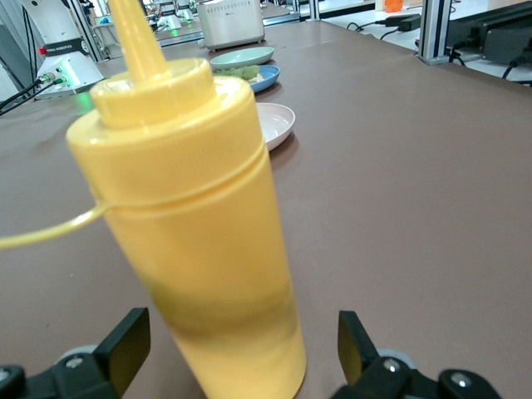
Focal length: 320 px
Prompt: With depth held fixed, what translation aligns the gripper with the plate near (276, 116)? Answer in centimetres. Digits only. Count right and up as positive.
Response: (2.8, 15.2)

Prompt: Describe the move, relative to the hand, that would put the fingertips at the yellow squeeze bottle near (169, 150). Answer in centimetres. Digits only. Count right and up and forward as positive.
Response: (-1.5, 8.2, -7.2)

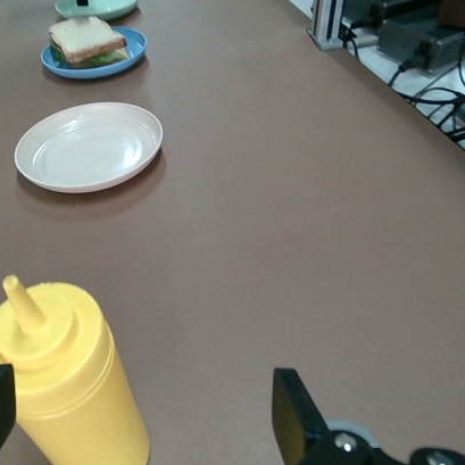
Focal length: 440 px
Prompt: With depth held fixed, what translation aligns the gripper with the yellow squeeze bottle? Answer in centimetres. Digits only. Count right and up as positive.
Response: (-3.6, -3.6)

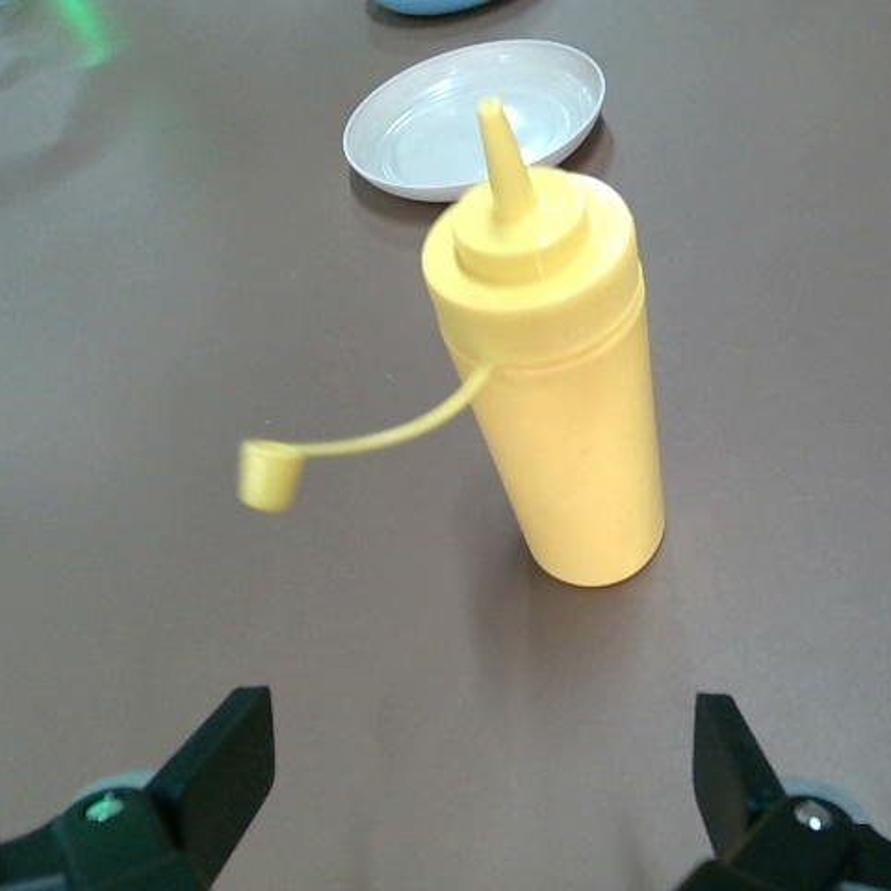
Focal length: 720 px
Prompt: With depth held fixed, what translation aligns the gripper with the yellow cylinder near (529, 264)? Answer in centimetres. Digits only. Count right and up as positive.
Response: (0.9, 10.4)

